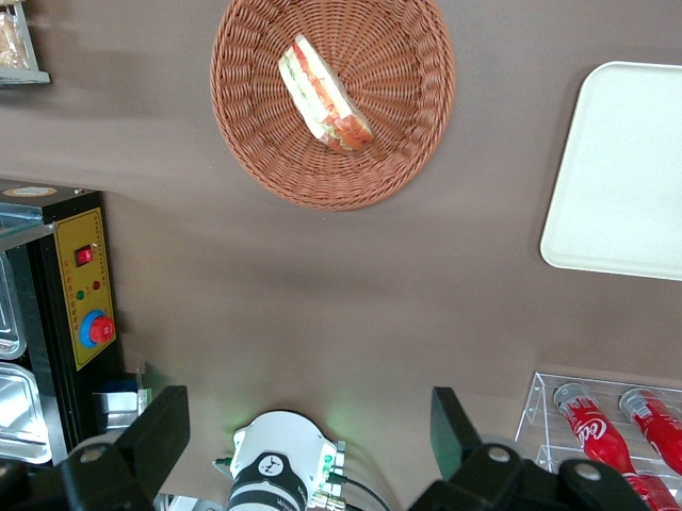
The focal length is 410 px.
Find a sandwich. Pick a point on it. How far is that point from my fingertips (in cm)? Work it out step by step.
Where the fingertips would meet: pixel (313, 393), depth: about 16.3 cm
Sandwich: pixel (335, 121), depth: about 43.4 cm
Forward = object depth - fingertip depth = 43.4 - 16.3 = 27.1 cm
Right of the fingertips: about 0.3 cm
Down from the fingertips: about -19.9 cm
Total distance = sqrt(forward^2 + right^2 + down^2) = sqrt(27.1^2 + 0.3^2 + (-19.9)^2) = 33.6 cm
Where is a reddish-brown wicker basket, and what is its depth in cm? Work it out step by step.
Position in the image: (387, 48)
Edges: (213, 105), (451, 105)
Size in the image = 451 - 213 = 238 px
Physical size: about 28.8 cm
Distance from the camera = focal length * physical size / size in the image = 410 * 28.8 / 238 = 49.6 cm
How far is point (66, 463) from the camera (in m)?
0.102
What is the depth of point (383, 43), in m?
0.505
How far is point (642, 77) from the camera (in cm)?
49.4
